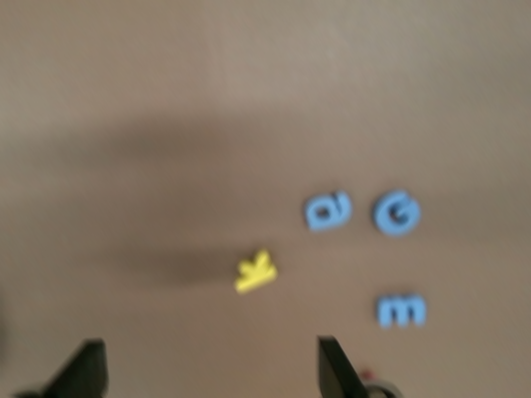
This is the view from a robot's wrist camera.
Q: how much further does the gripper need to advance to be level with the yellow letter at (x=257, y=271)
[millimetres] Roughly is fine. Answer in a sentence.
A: Looking down the gripper's axis, the fingertips are behind the yellow letter at (x=257, y=271) by 121 millimetres.
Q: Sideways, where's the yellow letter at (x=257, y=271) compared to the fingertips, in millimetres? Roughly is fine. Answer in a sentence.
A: Seen from the wrist camera, the yellow letter at (x=257, y=271) is offset from the fingertips by 29 millimetres to the right.
